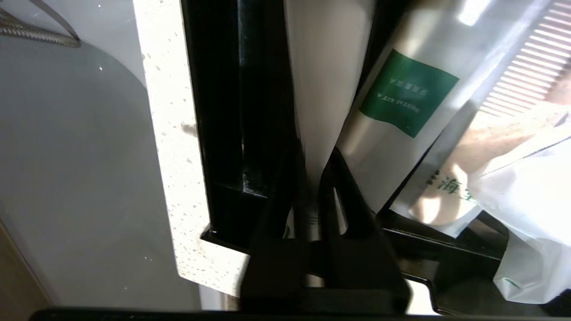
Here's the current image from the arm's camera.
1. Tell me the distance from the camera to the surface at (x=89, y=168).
Around 1097 mm.
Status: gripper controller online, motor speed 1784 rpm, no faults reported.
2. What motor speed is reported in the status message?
1784 rpm
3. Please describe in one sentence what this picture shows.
A dark gripper reaches into an open black drawer holding several plastic packets, beside a white speckled edge and a grey basin-like surface.
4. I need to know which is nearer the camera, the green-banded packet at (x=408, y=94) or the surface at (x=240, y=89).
The green-banded packet at (x=408, y=94) is closer to the camera.
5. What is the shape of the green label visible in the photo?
Rectangular
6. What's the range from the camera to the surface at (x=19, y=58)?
Maybe 791 mm.
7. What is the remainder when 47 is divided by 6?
5
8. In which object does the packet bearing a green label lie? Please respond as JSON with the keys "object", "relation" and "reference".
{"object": "packet with green label", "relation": "in", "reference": "black drawer"}
